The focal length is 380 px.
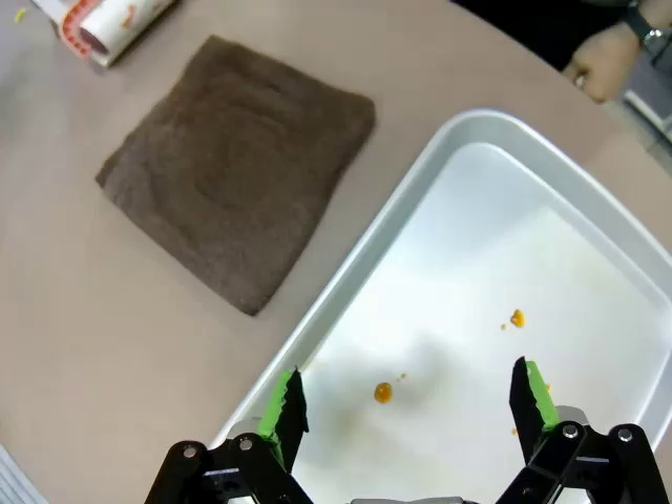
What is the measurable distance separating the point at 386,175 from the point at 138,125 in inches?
7.79

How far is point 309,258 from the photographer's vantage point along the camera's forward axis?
24.9 centimetres

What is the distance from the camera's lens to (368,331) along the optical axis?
0.24 m

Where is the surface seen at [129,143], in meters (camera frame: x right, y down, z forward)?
(-0.156, -0.094, 0.261)

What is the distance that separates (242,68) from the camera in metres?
0.26

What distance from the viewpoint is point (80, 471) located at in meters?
0.23

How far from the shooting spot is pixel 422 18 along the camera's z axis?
28.0cm

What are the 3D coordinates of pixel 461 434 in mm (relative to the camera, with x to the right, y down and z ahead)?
(88, 114, 230)

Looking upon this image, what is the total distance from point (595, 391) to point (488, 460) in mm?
100

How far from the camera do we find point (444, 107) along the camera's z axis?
266 millimetres

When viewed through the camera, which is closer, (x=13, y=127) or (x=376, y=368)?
(x=376, y=368)

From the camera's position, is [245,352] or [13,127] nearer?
[245,352]

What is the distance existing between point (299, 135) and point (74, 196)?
7.51 inches

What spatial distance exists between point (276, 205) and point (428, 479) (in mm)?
212

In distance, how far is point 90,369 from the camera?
24.0cm

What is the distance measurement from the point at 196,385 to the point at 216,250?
92 millimetres

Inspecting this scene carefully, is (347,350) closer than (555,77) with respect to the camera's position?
Yes

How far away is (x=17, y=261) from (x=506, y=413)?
0.41 meters

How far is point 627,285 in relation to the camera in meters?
0.24

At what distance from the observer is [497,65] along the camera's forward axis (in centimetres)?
27.2

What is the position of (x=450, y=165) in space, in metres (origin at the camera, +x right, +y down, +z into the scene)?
(0.086, -0.070, 0.258)
